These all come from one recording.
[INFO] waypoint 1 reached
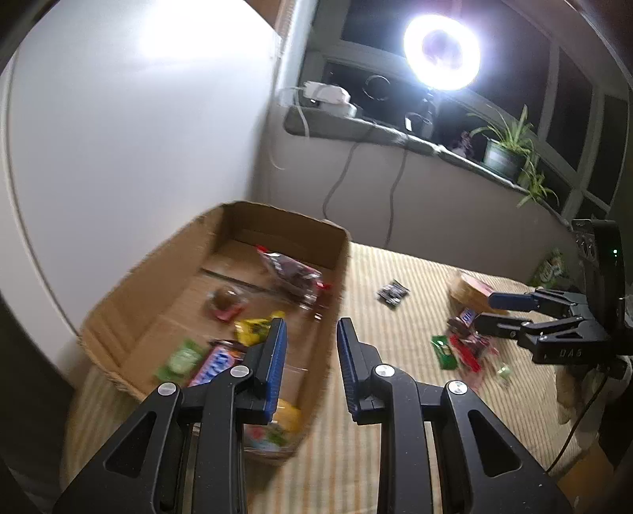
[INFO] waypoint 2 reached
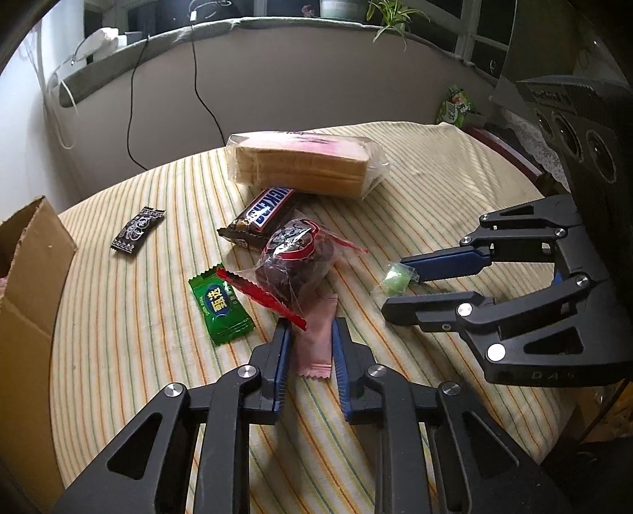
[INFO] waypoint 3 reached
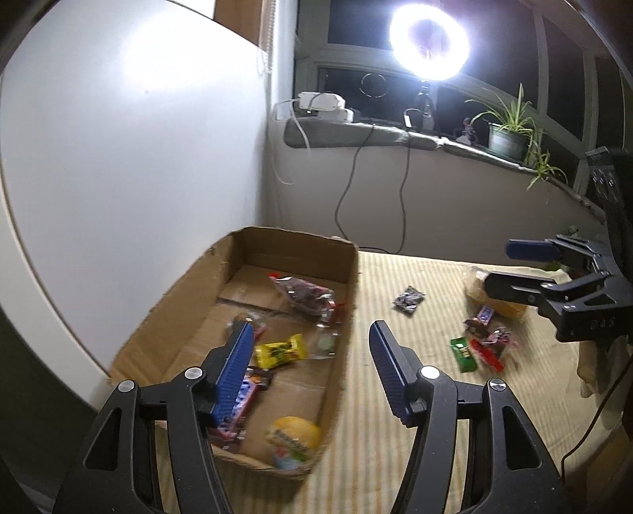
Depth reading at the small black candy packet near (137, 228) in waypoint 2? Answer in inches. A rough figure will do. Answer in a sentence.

The image puts the small black candy packet near (137, 228) in waypoint 2 at a depth of 6 inches.

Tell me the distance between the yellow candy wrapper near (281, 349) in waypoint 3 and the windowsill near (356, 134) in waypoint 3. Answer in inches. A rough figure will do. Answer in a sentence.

The distance separating the yellow candy wrapper near (281, 349) in waypoint 3 and the windowsill near (356, 134) in waypoint 3 is roughly 22 inches.

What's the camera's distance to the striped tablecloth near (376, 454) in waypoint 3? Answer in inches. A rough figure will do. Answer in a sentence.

In camera coordinates, the striped tablecloth near (376, 454) in waypoint 3 has a depth of 6 inches.

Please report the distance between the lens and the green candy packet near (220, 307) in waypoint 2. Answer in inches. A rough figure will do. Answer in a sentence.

The image puts the green candy packet near (220, 307) in waypoint 2 at a depth of 5 inches.

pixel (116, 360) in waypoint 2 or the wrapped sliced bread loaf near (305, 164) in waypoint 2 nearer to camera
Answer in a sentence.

Out of pixel (116, 360) in waypoint 2 and the wrapped sliced bread loaf near (305, 164) in waypoint 2, closest to the camera is pixel (116, 360) in waypoint 2.

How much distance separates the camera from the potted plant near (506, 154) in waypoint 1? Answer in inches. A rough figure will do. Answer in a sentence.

The z-distance from the camera to the potted plant near (506, 154) in waypoint 1 is 22 inches.

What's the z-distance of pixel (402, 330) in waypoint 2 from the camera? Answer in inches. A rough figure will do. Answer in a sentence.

Judging by eye, pixel (402, 330) in waypoint 2 is 5 inches from the camera.

